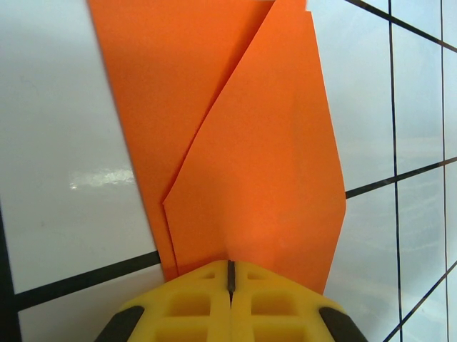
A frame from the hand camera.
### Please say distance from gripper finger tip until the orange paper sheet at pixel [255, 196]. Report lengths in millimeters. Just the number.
29

